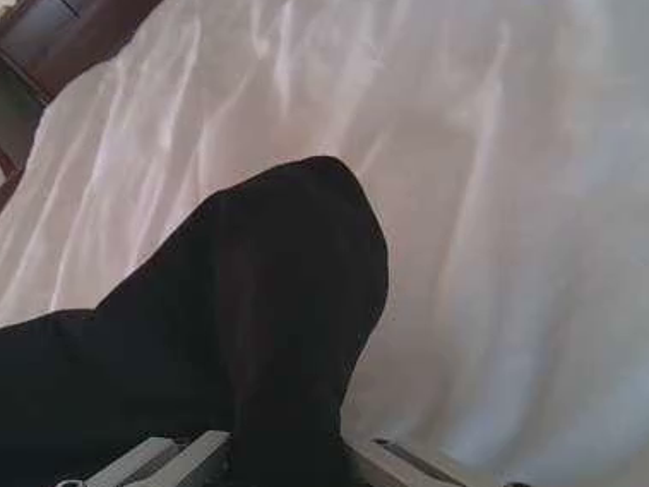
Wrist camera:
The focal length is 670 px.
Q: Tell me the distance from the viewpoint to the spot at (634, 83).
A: 33.9 cm.
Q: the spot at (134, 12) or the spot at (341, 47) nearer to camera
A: The spot at (341, 47), I think.
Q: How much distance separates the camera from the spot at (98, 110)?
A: 117.1 cm or so.
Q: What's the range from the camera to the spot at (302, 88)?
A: 58.5 cm or so.
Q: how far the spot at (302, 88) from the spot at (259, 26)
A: 26.9 cm or so.
